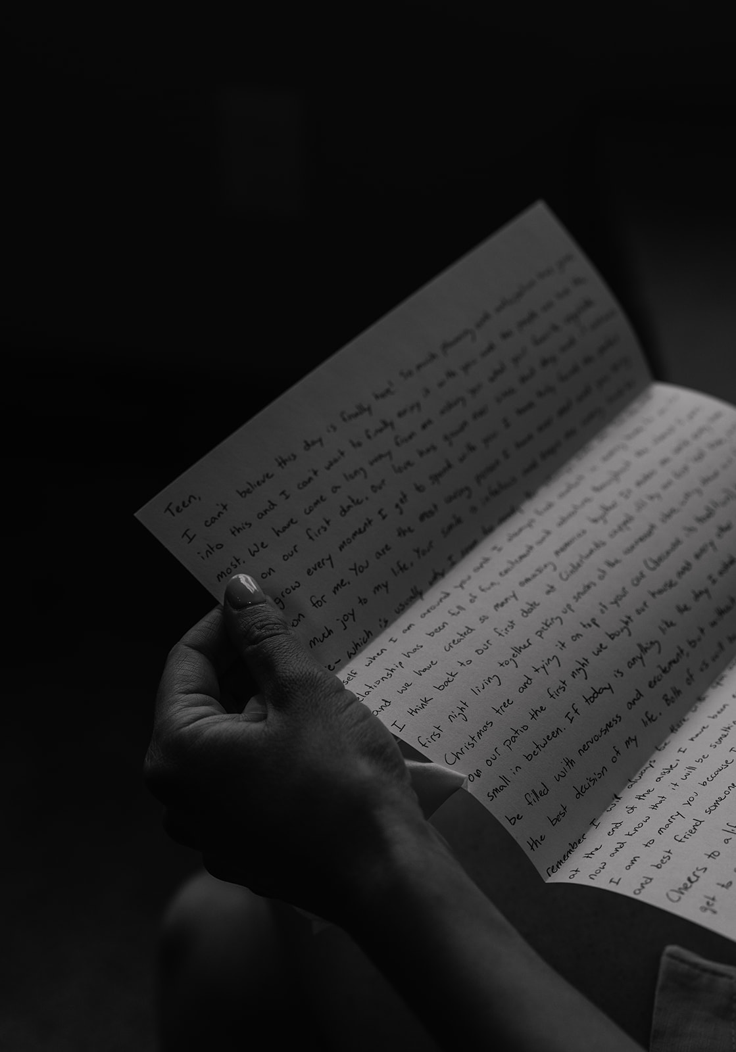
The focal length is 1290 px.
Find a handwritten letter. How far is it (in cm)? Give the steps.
Pixel: (408, 441)
Edge pixels: (214, 592), (606, 289)
Span in pixels = √((606 − 214)² + (592 − 289)²) = 495 px
Physical span ≈ 20.5 cm
Depth = focal length × physical span / span in pixels = 1290 × 20.5 / 495 = 53.4 cm
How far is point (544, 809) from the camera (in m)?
0.46
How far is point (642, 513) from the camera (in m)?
0.55
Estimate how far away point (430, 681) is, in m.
0.48
